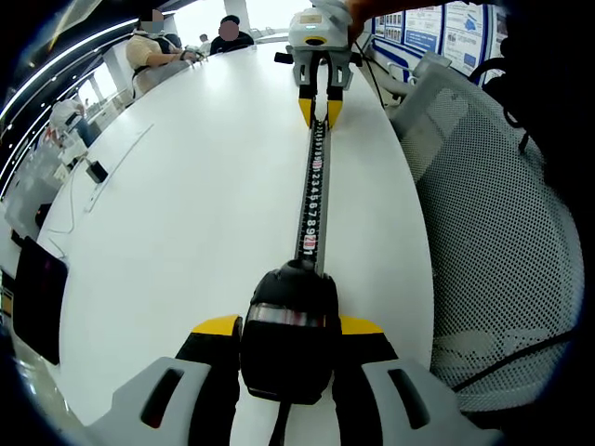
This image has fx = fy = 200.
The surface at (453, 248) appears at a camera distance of 169 mm.
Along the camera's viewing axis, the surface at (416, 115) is 249 mm out.
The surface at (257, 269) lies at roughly 182 mm from the camera.
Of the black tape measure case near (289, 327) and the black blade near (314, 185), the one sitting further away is the black blade.
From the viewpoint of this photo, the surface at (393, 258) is 177 mm away.
